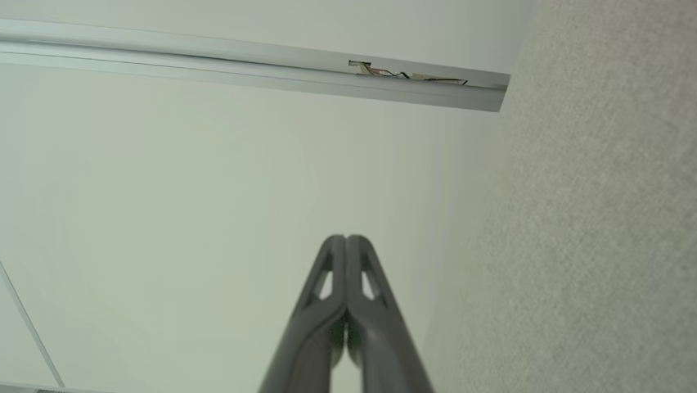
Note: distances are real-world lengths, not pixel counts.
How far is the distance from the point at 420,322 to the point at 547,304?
76.0 centimetres

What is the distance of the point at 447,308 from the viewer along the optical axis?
449mm

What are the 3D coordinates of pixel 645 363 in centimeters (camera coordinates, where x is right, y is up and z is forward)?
(12.7, -7.1, 16.3)

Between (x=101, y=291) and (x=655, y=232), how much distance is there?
1.085 m

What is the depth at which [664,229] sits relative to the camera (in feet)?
0.536

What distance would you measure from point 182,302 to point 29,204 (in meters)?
0.377

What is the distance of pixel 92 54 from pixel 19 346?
2.964ft

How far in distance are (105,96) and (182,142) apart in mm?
144

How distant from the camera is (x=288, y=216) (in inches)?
32.08

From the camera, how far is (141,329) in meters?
1.010

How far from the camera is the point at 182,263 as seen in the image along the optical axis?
0.887 meters

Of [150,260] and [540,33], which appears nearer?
[540,33]

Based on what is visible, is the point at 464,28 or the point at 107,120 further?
the point at 107,120

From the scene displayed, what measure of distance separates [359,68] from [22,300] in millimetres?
1002

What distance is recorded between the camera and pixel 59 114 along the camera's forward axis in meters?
0.712

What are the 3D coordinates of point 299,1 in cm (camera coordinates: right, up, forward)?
(-7.3, 28.6, 60.6)

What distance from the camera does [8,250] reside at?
88.6cm

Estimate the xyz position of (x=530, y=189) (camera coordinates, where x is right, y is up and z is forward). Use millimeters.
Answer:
(130, 5, 286)

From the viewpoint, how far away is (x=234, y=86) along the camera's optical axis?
680 mm

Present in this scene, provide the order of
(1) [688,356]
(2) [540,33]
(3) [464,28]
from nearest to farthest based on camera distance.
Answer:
(1) [688,356] → (2) [540,33] → (3) [464,28]

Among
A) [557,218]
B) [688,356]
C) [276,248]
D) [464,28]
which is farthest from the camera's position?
[276,248]

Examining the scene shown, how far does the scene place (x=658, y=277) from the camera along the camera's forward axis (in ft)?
0.536

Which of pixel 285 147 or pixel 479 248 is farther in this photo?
pixel 285 147
